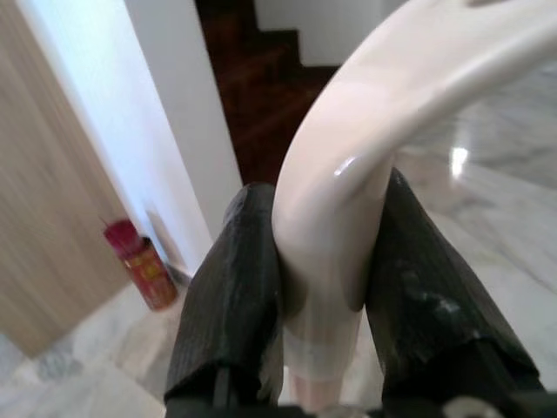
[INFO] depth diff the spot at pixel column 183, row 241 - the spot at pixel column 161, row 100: 11.2 inches
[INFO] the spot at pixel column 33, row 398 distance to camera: 36.2 inches
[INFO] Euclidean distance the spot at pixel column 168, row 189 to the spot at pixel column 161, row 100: 9.5 inches
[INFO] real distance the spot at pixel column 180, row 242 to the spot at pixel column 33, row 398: 21.4 inches
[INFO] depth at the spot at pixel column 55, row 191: 37.9 inches
